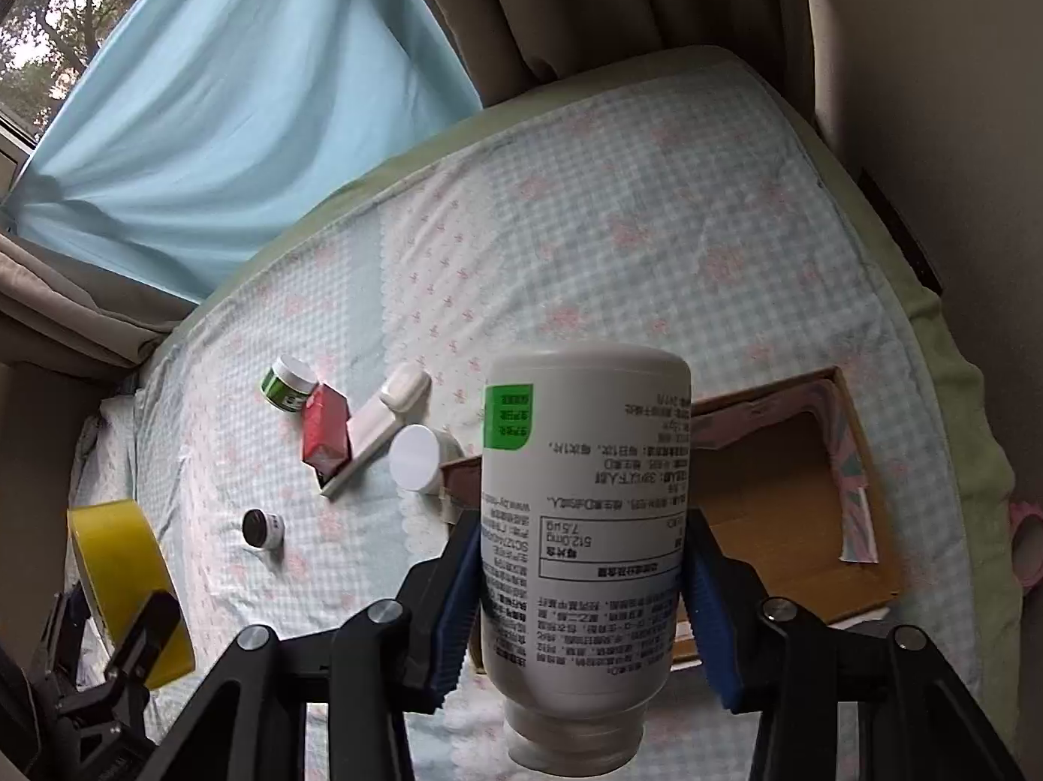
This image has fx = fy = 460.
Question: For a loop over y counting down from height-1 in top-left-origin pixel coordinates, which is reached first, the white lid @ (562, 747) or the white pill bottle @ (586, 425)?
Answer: the white lid

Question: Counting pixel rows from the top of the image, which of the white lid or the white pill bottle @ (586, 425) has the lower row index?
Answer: the white pill bottle

